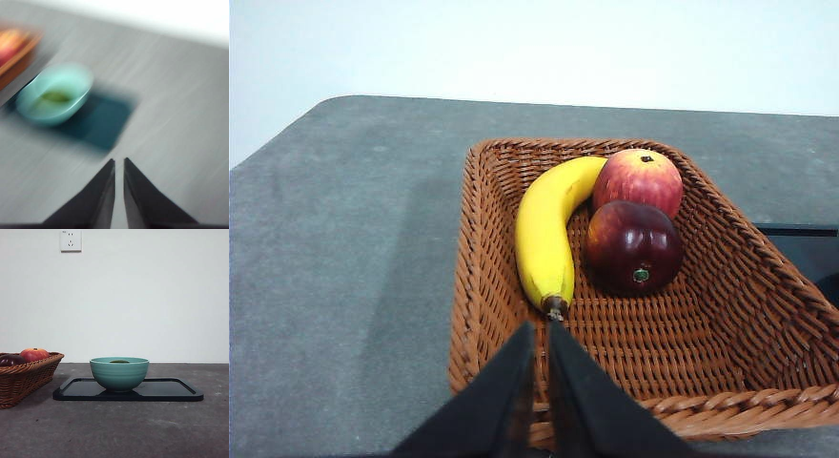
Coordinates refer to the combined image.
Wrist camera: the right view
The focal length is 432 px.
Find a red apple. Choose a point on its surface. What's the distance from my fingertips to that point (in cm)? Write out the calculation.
Where the fingertips would meet: at (544, 333), depth ≈ 12.3 cm
Red apple: at (638, 182), depth ≈ 32.2 cm
Ahead = object depth - fingertip depth = 32.2 - 12.3 = 19.9 cm
Right of the fingertips ≈ 7.1 cm
Down from the fingertips ≈ -6.4 cm
Total distance = √(ahead² + right² + down²) = √(19.9² + 7.1² + (-6.4)²) = 22.1 cm
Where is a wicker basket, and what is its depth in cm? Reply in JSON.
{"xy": [705, 315], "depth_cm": 29.0}
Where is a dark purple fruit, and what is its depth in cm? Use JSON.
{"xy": [632, 245], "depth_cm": 27.4}
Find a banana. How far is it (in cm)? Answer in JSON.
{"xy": [545, 230], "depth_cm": 29.5}
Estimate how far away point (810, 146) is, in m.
0.61
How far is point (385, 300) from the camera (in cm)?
29.7
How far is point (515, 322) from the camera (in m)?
0.27
